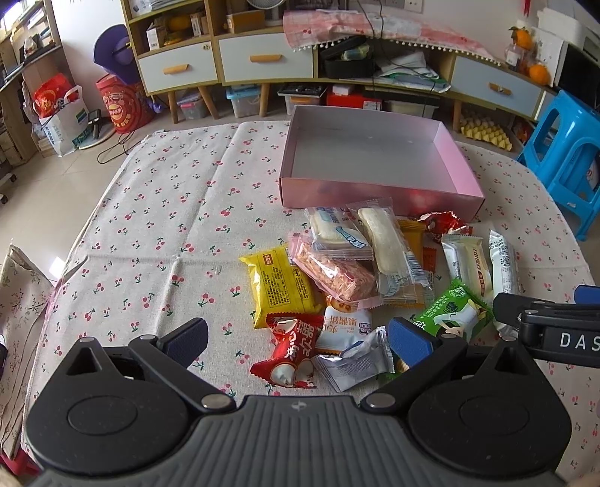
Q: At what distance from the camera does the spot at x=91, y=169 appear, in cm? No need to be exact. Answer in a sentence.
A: The z-distance from the camera to the spot at x=91, y=169 is 105 cm.
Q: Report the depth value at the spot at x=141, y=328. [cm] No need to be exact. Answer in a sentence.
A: From the lens, the spot at x=141, y=328 is about 24 cm away.
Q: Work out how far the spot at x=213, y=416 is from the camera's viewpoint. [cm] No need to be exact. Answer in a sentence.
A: From the lens, the spot at x=213, y=416 is about 5 cm away.
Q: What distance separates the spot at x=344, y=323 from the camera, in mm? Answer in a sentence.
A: The range from the camera to the spot at x=344, y=323 is 225 mm.
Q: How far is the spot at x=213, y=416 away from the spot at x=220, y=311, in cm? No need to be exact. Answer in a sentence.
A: The segment joining the spot at x=213, y=416 and the spot at x=220, y=311 has a length of 21 cm.
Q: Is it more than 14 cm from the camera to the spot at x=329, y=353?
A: yes
